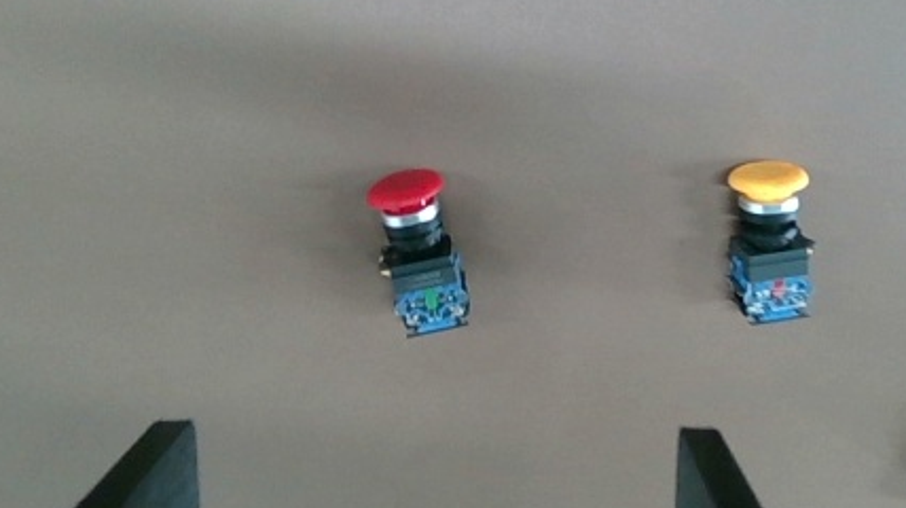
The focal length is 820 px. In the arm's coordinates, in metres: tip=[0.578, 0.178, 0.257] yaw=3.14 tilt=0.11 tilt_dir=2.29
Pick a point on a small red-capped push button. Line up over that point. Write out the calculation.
Small red-capped push button: pixel (401, 193)
Spot straight below the gripper: (433, 165)
Error right in the picture ≈ -0.016 m
Error up in the picture ≈ -0.009 m
Picture right, in the arm's axes = (cos(yaw), sin(yaw)) = (cos(3.14), sin(3.14)) = (-1.000, 0.002)
Picture up, in the arm's axes = (-sin(yaw), cos(yaw)) = (-0.002, -1.000)
Move = error right * picture right + error up * picture up = -0.016 * (-1.000, 0.002) + (-0.009) * (-0.002, -1.000) = (0.016, 0.009) m
Target = tip + move = (0.578, 0.178) + (0.016, 0.009) = (0.594, 0.187) m
Length of the move = sqrt(0.016^2 + 0.009^2) = 0.018 m
Lined up to begin with (within 0.02 m)? 0.018 < 0.02, so yes
